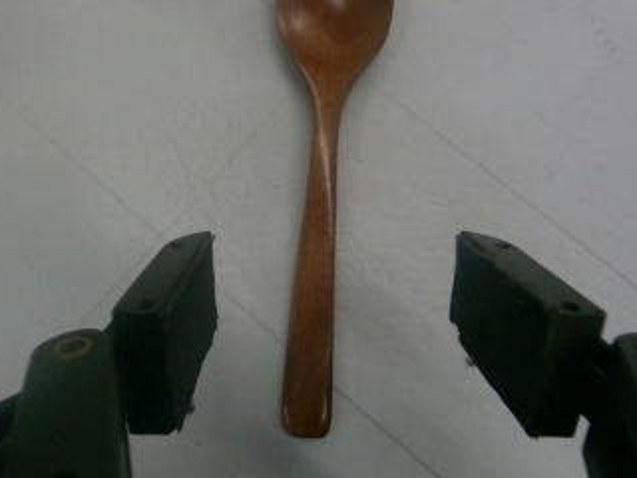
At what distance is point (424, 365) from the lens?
149 millimetres

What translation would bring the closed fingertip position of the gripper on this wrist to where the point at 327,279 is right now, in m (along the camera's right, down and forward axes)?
(0.000, 0.007, 0.031)

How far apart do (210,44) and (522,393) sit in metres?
0.15

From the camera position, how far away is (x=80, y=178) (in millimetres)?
148

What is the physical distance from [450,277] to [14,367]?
151 millimetres

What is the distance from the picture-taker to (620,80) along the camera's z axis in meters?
0.17

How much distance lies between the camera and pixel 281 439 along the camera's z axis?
14.2 centimetres

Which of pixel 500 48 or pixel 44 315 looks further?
pixel 500 48

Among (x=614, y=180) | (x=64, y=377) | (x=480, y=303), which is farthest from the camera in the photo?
(x=614, y=180)

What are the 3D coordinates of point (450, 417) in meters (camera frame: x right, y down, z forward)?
(0.044, 0.060, 0.147)

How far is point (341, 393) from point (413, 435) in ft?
0.09

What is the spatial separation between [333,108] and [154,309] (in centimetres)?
10.6

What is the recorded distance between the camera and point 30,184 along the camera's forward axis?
0.15m

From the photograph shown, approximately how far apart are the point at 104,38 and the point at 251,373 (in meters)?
0.13

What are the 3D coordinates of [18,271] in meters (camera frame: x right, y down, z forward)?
(-0.103, 0.011, 0.142)

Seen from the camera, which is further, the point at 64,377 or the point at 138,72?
the point at 138,72

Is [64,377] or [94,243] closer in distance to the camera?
[64,377]

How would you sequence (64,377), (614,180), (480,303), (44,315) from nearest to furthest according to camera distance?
(64,377) < (480,303) < (44,315) < (614,180)

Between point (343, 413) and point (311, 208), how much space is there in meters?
0.07

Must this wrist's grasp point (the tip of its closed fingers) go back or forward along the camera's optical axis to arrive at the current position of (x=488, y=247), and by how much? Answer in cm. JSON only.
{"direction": "back", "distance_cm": 2.0}

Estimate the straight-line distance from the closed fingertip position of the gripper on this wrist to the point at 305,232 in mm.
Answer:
34

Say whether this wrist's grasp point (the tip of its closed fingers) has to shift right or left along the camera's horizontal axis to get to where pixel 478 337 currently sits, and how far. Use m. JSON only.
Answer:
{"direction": "right", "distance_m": 0.030}

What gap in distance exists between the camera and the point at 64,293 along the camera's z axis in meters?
0.14

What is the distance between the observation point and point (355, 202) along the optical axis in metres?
0.15

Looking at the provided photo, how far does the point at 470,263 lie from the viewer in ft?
0.31

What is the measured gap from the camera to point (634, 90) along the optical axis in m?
0.17

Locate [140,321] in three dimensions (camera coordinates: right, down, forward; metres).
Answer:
(-0.028, 0.013, 0.066)
